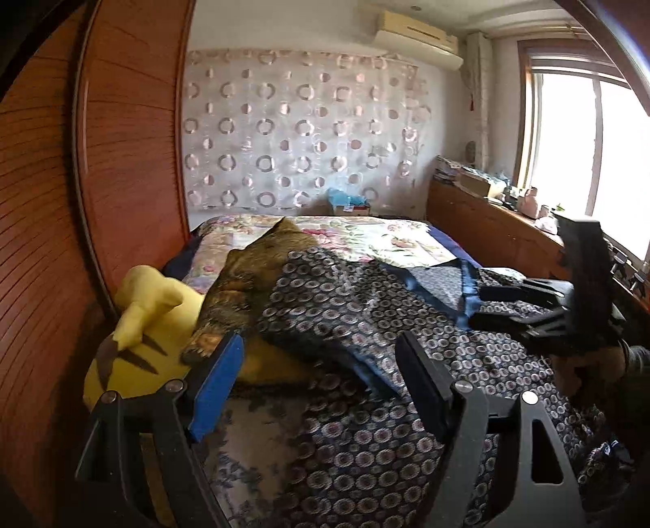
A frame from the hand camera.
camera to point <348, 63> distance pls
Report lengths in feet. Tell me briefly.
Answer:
Approximately 4.8 ft.
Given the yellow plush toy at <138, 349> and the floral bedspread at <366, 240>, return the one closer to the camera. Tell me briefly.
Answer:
That would be the yellow plush toy.
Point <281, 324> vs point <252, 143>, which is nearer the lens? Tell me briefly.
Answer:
Point <281, 324> sits closer.
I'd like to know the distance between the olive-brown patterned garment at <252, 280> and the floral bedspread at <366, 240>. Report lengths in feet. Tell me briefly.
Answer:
I get 3.2 ft.
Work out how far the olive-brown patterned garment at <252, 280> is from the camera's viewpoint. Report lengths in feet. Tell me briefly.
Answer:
Looks like 1.1 ft.
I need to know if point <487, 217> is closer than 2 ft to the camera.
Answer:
No.
